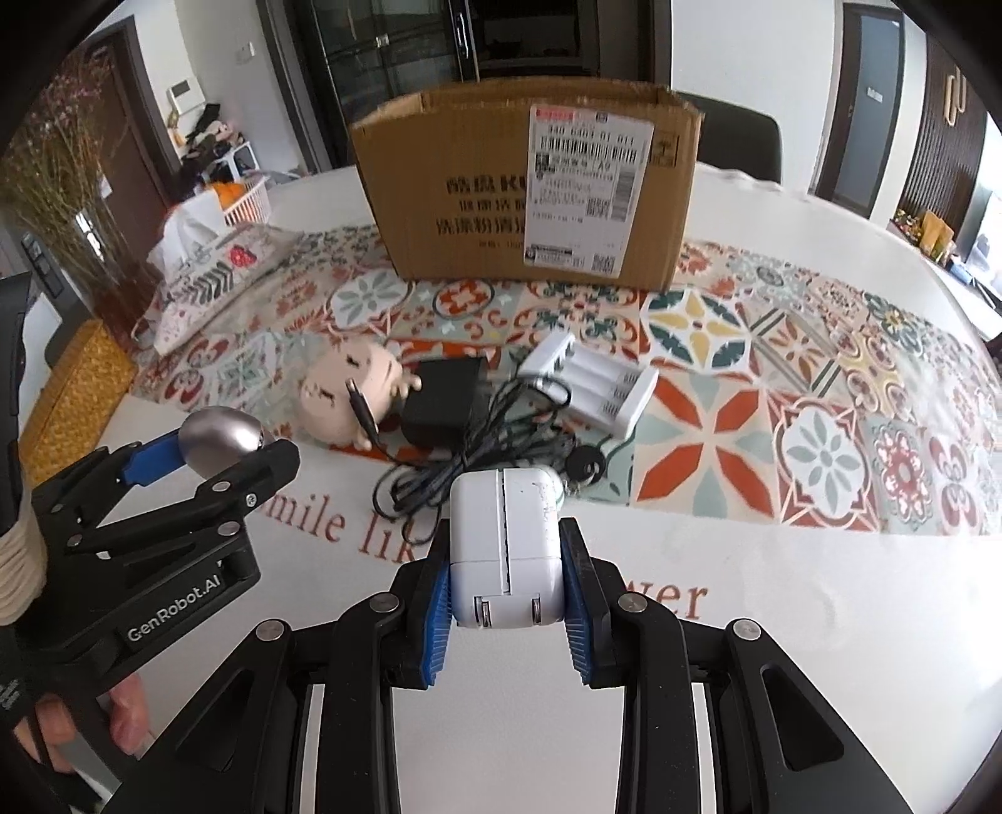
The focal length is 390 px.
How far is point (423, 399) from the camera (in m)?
0.209
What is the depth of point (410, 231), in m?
0.267
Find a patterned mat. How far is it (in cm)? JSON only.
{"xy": [814, 376], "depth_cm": 22.2}
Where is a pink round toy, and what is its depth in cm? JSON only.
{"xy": [340, 396], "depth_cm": 20.5}
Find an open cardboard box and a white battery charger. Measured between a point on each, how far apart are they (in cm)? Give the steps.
Open cardboard box: pixel (531, 194), depth ~ 22.4 cm
White battery charger: pixel (595, 382), depth ~ 22.8 cm
Difference across the image ~ 13.5 cm
Depth difference = 22.8 - 22.4 = 0.4 cm
Straight-line distance = sqrt(difference across the image**2 + depth difference**2) = sqrt(13.5**2 + 0.4**2) = 13.5 cm
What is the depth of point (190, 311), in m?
0.313
